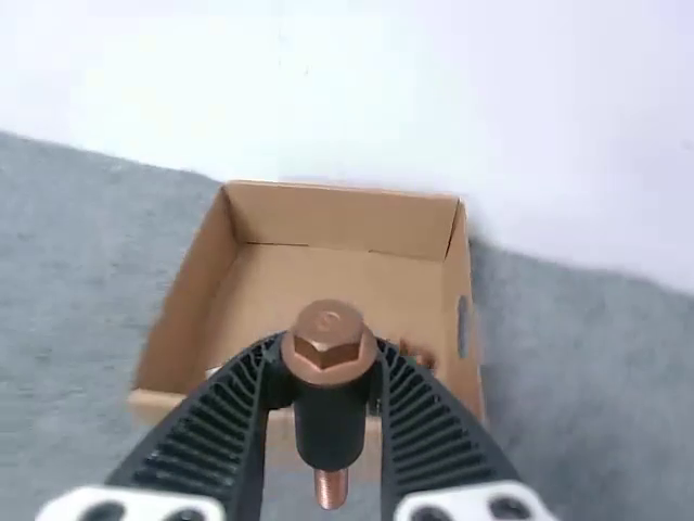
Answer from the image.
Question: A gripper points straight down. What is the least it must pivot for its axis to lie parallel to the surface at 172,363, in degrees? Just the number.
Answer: 4

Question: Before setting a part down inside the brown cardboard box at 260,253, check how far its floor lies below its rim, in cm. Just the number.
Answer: 6.2

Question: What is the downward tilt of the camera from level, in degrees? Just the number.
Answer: 47

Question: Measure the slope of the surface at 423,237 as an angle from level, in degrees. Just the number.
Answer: 86

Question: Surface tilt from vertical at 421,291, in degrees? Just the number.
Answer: 89

